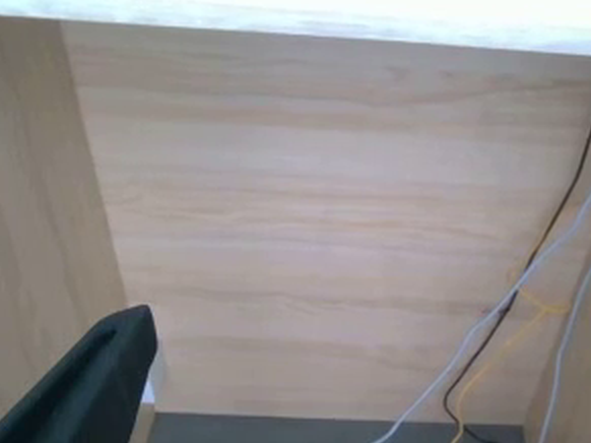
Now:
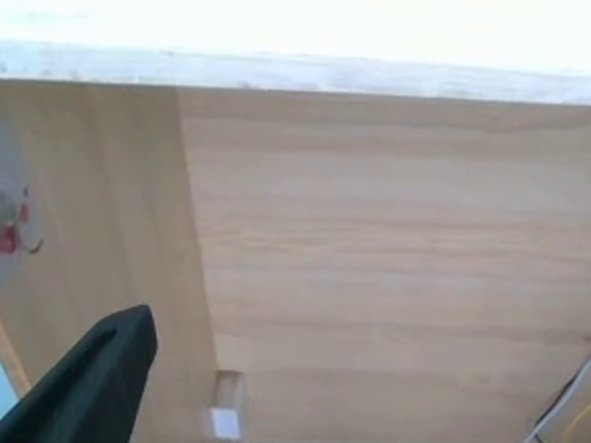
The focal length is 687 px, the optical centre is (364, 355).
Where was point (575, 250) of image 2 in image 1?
[461, 225]
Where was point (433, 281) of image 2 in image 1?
[331, 253]
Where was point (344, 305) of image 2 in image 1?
[250, 275]
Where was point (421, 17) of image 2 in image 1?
out of view
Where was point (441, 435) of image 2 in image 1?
[358, 407]
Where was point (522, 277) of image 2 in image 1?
[415, 250]
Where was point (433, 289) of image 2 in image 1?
[332, 261]
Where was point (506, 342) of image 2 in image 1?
[408, 314]
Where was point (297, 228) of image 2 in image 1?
[198, 198]
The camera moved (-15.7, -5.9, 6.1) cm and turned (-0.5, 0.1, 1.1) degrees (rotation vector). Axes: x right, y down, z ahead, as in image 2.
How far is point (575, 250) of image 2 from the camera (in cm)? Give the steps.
Same point in image 1: (461, 225)
Lens distortion: small
Corrected for the turn = (461, 225) rotated by (0.5, -0.1, -1.1) degrees = (457, 217)
Parallax in x = 457 - 575 = -118 px
Pixels from centre = 457 - 364 = 93 px
Depth = (focal length · move right - pixels from centre · move ahead) / parallax = (687 · (-15.7) - 93 · 6.1) / (-118) = (-10785.9 - 567.3) / (-118) = -11353.2 / (-118) = 96.2 cm
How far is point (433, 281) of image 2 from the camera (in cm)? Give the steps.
Same point in image 1: (331, 253)
Lens distortion: small
Corrected for the turn = (331, 253) rotated by (0.5, -0.1, -1.1) degrees = (328, 248)
Parallax in x = 328 - 433 = -105 px
Pixels from centre = 328 - 364 = -36 px
Depth = (focal length · move right - pixels from centre · move ahead) / parallax = (687 · (-15.7) - (-36) · 6.1) / (-105) = (-10785.9 - (-219.6)) / (-105) = -10566.3 / (-105) = 100.6 cm
